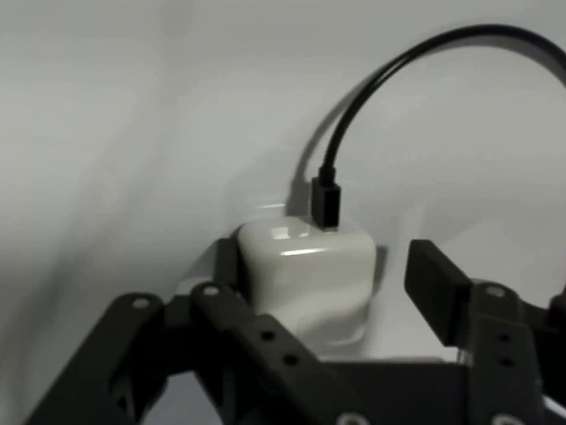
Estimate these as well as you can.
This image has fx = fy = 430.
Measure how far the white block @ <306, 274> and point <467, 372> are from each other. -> 5.5 cm.
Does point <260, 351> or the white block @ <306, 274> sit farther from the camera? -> The white block @ <306, 274>.
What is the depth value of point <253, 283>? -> 13.6 cm.
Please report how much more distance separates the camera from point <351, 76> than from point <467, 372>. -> 6.4 cm.
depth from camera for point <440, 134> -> 17.4 cm.
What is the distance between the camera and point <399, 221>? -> 18.4 cm.
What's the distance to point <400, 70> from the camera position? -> 16.0 cm.
